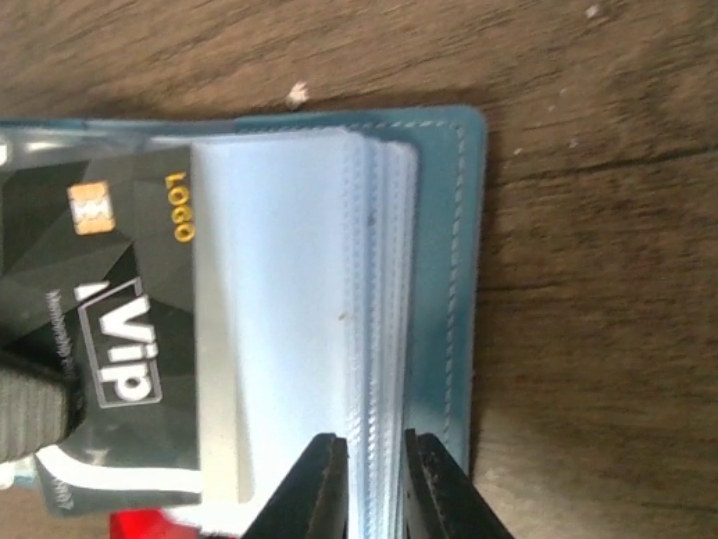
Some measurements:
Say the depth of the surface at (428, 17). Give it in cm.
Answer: ~10.7 centimeters
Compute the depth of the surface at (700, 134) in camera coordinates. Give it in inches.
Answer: ~3.5 inches
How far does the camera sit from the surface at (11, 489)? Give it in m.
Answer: ~0.191 meters
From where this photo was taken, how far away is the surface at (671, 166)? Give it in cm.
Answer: ~9.0 centimeters
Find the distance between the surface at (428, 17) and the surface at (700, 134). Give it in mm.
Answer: ~54 millimeters
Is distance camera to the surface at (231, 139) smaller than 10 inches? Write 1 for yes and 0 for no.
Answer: 1
